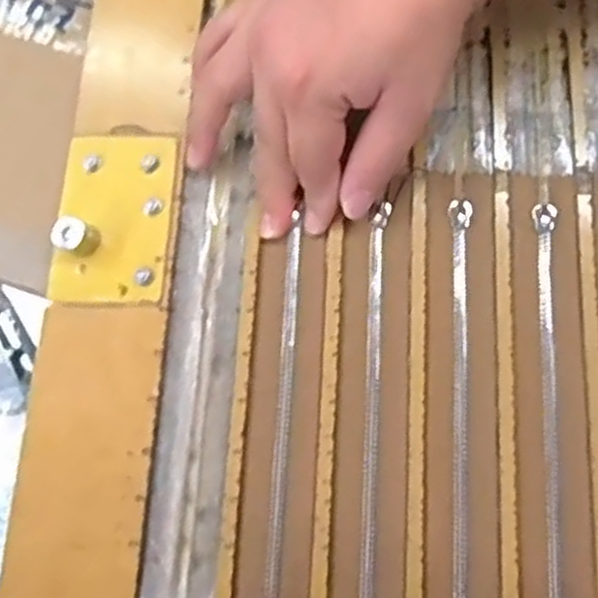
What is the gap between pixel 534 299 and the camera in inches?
13.58

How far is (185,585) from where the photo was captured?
357mm

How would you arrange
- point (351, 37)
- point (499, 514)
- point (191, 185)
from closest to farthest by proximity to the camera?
point (351, 37), point (499, 514), point (191, 185)

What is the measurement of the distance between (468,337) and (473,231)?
0.170ft

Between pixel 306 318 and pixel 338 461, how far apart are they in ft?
0.218

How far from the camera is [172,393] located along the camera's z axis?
369 millimetres

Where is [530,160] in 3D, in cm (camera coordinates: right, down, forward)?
(11.8, -7.0, 35.6)

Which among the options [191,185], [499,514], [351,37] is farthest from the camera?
[191,185]

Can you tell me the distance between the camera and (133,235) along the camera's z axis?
0.382 meters

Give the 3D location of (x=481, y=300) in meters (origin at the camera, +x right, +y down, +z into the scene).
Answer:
(0.088, 0.001, 0.349)

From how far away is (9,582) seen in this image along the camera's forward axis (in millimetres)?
359

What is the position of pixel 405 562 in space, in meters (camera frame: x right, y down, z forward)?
(0.049, 0.113, 0.341)

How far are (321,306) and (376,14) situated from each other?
142 mm

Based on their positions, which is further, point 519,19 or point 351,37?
point 519,19

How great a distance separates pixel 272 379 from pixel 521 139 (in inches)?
6.71

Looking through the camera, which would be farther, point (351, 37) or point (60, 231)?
point (60, 231)

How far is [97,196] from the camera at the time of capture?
386 millimetres

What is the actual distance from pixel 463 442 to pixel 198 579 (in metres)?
0.130

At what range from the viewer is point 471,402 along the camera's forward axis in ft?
1.130

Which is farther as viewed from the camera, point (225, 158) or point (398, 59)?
point (225, 158)

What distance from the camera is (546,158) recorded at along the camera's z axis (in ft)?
1.161

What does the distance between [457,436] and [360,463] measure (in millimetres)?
46

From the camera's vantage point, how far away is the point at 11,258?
404 millimetres
